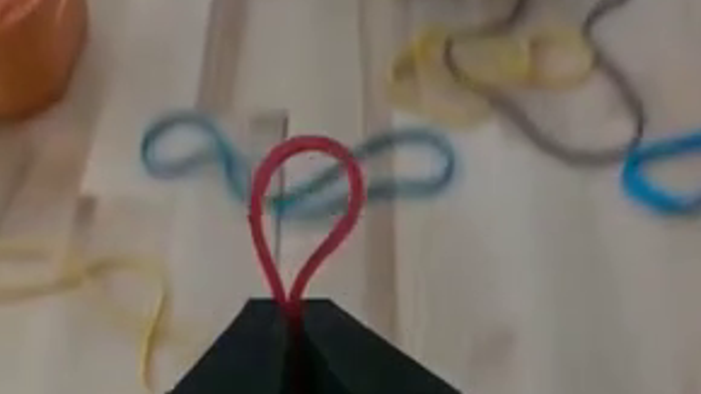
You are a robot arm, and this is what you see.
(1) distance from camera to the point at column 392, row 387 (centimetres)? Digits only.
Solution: 7.9
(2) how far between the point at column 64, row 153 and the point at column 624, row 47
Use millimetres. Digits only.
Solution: 251
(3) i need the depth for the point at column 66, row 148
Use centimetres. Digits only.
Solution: 33.6
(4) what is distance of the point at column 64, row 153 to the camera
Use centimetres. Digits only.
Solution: 33.5
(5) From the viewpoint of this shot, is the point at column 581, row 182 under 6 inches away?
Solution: no
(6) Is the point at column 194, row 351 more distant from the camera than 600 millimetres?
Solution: no
